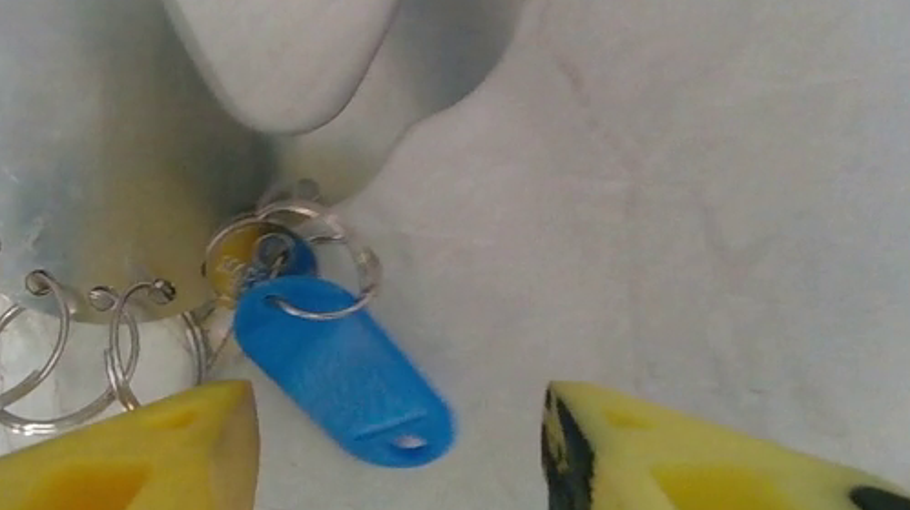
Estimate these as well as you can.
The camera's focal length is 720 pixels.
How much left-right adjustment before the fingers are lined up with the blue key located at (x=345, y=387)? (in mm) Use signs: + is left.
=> 9
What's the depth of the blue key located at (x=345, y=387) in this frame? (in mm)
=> 119
